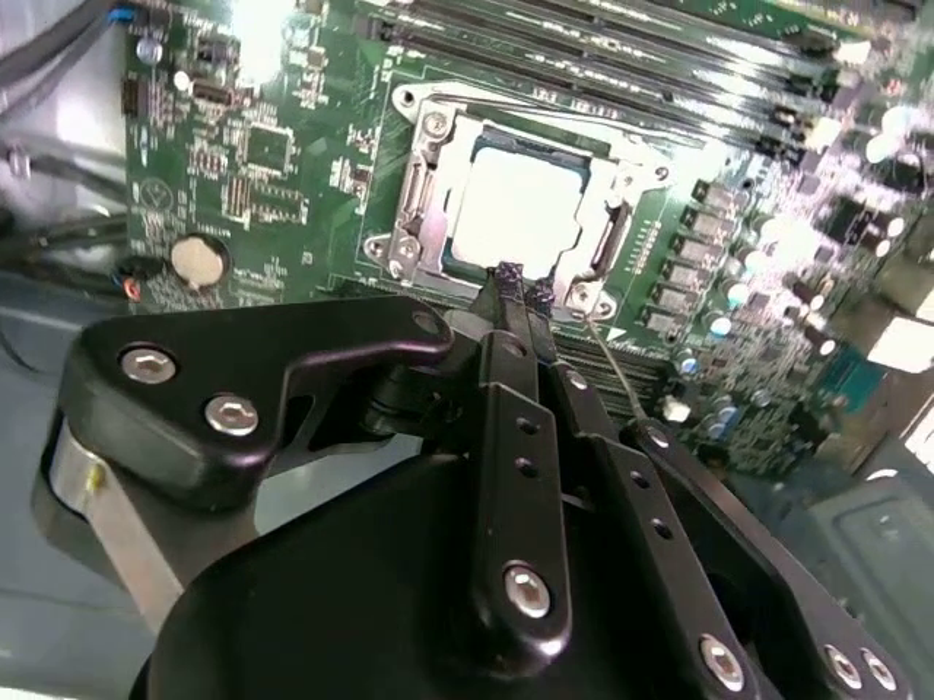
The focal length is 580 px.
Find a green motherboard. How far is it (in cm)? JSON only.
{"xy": [753, 130], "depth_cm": 19.7}
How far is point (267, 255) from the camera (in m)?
0.228
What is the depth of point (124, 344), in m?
0.073
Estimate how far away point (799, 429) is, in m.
0.253
